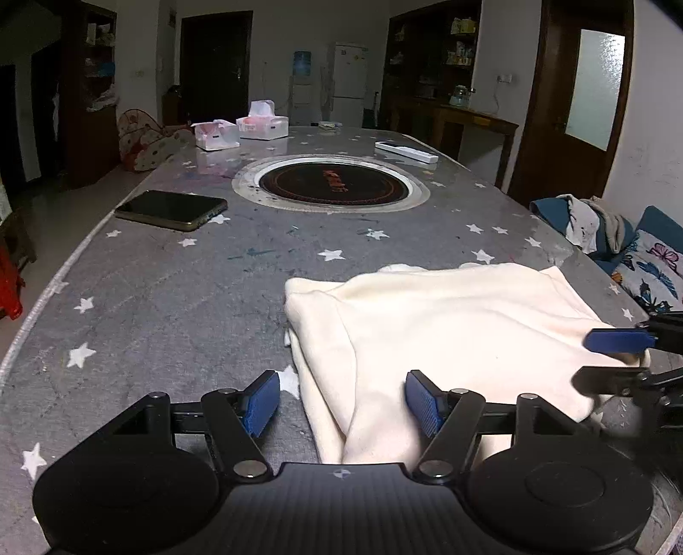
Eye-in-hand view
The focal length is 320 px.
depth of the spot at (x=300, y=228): 33.4 centimeters
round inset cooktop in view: yes
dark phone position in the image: (x=170, y=209)
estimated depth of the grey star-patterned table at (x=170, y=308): 21.6 centimeters
